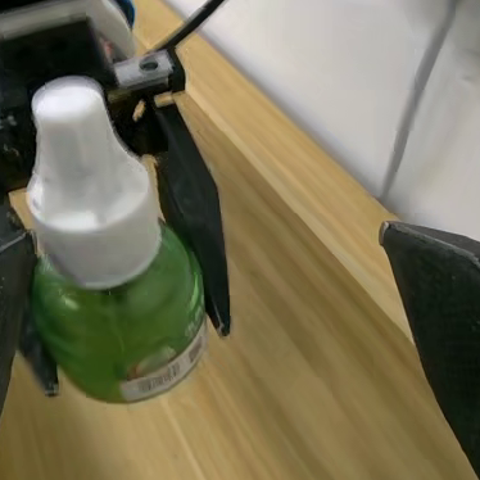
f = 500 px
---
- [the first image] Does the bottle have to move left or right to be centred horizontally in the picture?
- right
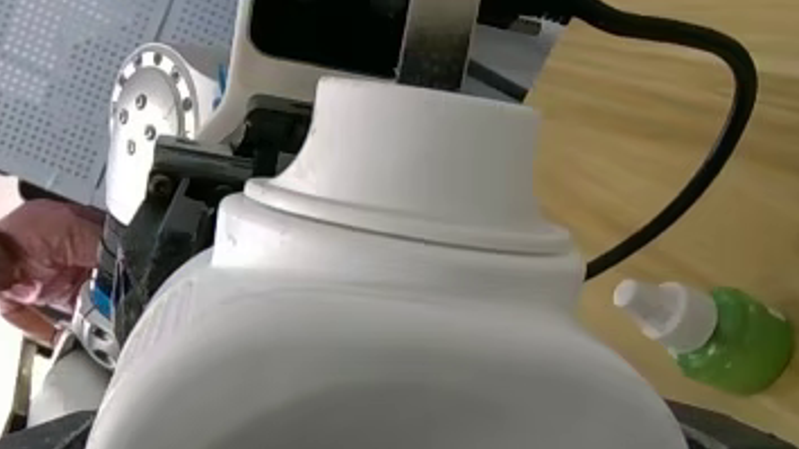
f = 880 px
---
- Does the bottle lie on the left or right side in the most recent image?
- right
